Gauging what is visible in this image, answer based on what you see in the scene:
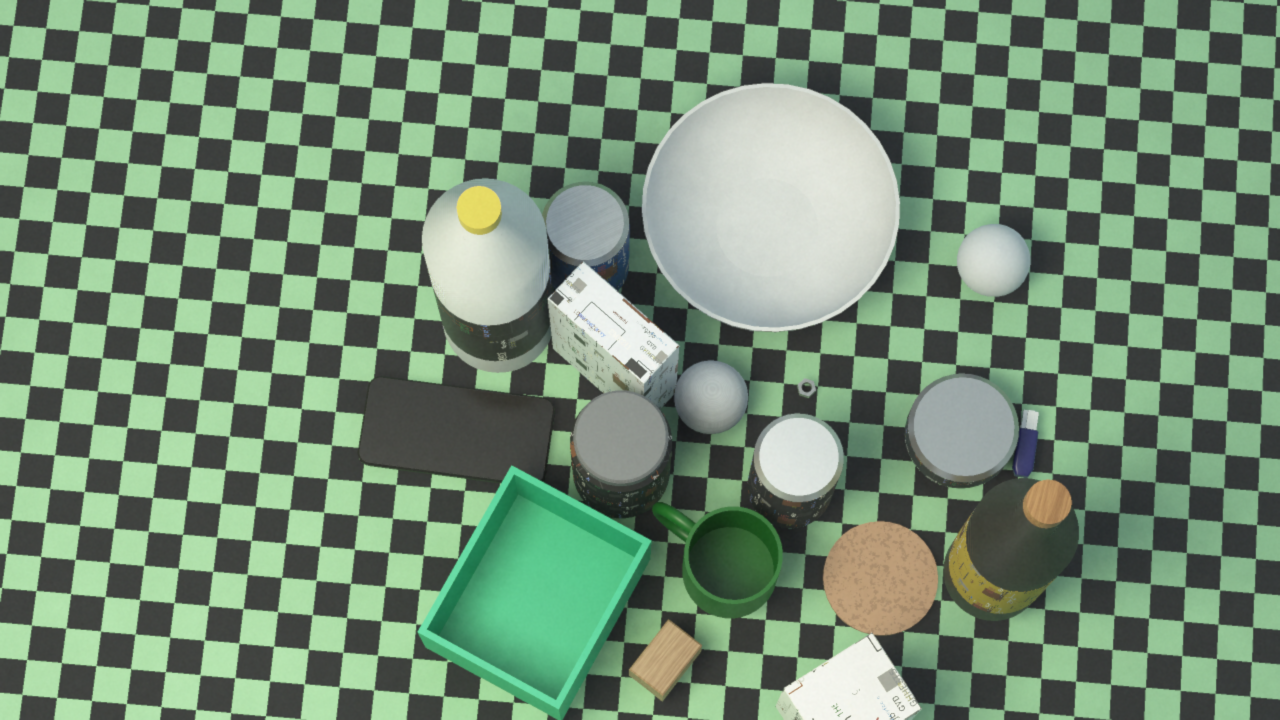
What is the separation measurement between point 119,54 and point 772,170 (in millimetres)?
530

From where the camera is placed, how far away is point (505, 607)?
7.169 ft

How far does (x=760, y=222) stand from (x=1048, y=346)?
24.6cm

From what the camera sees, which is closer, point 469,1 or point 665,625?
point 665,625

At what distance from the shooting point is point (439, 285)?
2.024 meters

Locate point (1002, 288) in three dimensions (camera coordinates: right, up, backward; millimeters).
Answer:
(280, 55, -2206)

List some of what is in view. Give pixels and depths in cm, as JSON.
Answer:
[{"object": "box", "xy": [611, 338], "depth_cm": 207.3}, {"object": "bowl", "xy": [770, 207], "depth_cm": 225.7}]

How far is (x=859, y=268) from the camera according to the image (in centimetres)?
222.1

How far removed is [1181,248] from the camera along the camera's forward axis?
2255mm

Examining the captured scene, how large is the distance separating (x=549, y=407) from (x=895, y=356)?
27.3cm

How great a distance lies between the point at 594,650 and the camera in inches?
83.66

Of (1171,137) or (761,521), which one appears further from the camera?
(1171,137)

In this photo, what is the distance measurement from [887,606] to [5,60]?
82.4cm

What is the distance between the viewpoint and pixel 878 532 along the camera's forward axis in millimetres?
2199

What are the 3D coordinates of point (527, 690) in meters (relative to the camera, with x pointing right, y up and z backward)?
(-0.082, -0.241, -2.087)

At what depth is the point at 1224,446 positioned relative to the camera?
2.219m

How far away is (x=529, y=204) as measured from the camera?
6.592 ft
